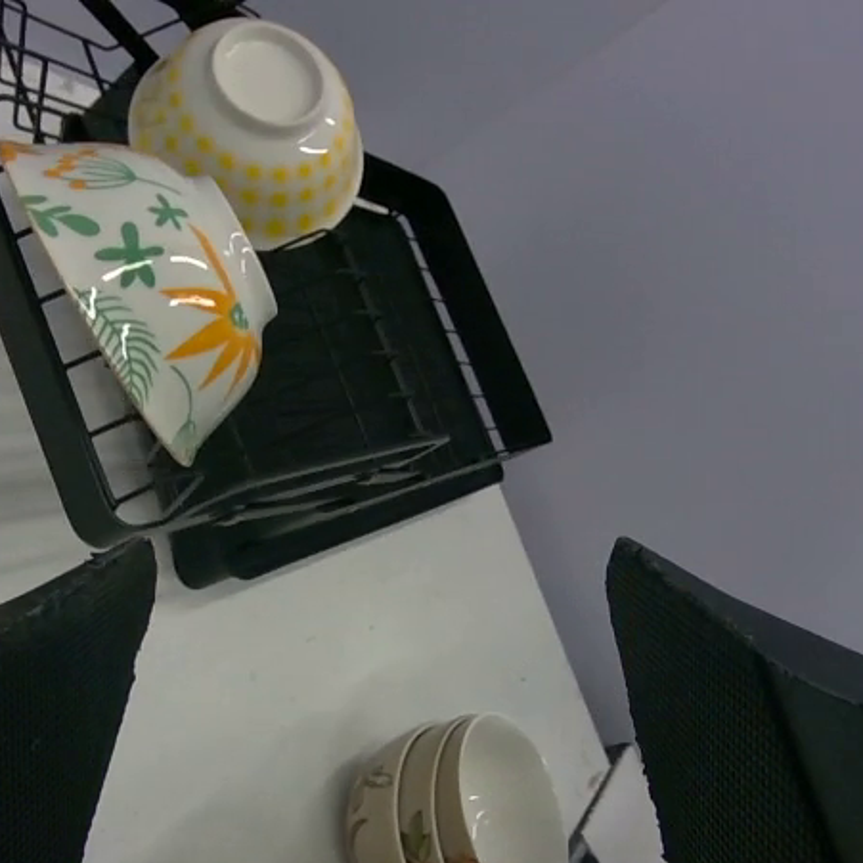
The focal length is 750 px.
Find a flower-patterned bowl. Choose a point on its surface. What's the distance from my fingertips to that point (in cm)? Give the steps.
Where the fingertips would meet: pixel (370, 588), depth ≈ 14.8 cm
Flower-patterned bowl: pixel (142, 287), depth ≈ 21.5 cm
Forward = object depth - fingertip depth = 21.5 - 14.8 = 6.7 cm
Right of the fingertips ≈ -7.0 cm
Down from the fingertips ≈ -7.6 cm
Distance = √(forward² + right² + down²) = √(6.7² + (-7.0)² + (-7.6)²) = 12.3 cm
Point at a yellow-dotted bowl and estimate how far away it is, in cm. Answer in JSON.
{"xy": [247, 119], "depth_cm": 33.8}
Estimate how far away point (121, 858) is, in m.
0.346
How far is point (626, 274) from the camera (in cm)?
82.3
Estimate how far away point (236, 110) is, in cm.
33.7
